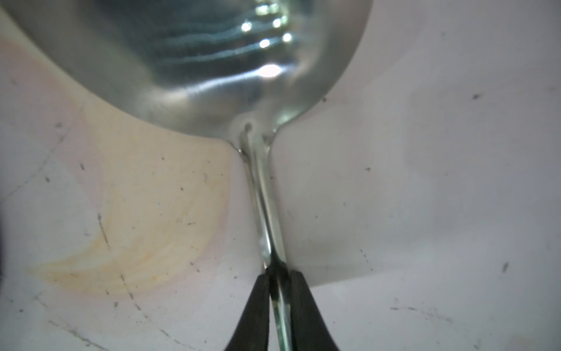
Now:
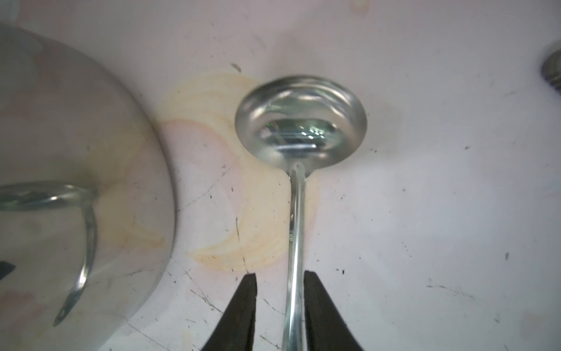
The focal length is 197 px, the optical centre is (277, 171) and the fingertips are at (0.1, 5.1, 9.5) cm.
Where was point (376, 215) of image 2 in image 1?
[325, 209]
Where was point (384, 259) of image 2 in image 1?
[335, 274]
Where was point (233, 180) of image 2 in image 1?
[81, 151]
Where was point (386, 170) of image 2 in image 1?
[343, 131]
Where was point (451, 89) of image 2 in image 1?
out of view
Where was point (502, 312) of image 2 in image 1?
[484, 337]
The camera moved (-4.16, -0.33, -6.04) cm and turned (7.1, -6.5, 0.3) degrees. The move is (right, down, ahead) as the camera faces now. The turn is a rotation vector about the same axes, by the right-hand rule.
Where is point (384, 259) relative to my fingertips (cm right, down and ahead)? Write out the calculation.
Match in image 1: (335, 274)
Lens distortion: small
Corrected for the turn = (335, 274) rotated by (-7.1, 6.5, -0.3) degrees = (367, 313)
Disparity in y = 313 - 259 = 54 px
Pixels from centre = 313 - 171 = 142 px
Depth = (focal length * move down - pixels from centre * move ahead) / disparity = (197 * (-0.33) - 142 * (-6.04)) / 54 = (-65.01 - (-857.68)) / 54 = 792.67 / 54 = 14.7 cm
Right of the camera ~ 8.0 cm
Down from the camera ~ 6.1 cm
From the fingertips = (right, down, depth) - fingertips = (8.0, 6.1, 14.7) - (0.1, 5.1, 9.5) = (7.9, 1.0, 5.2) cm
Between the fingers? no
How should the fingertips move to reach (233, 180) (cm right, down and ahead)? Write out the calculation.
Match in image 1: (81, 151)
Lens distortion: small
Corrected for the turn = (81, 151) rotated by (-7.1, 6.5, -0.3) degrees = (122, 177)
Disparity in x = 122 - 233 = -111 px
Pixels from centre = 122 - 277 = -155 px
Depth = (focal length * move right - pixels from centre * move ahead) / disparity = (197 * (-4.16) - (-155) * (-6.04)) / (-111) = (-819.52 - 936.2) / (-111) = -1755.72 / (-111) = 15.8 cm
Right of the camera = (x - centre x) * depth / focal length = (233 - 277) * 15.8 / 197 = -3.5 cm
Down from the camera = (y - centre y) * depth / focal length = (180 - 171) * 15.8 / 197 = 0.7 cm
From the fingertips = (right, down, depth) - fingertips = (-3.5, 0.7, 15.8) - (0.1, 5.1, 9.5) = (-3.6, -4.4, 6.3) cm
Between the fingers? no
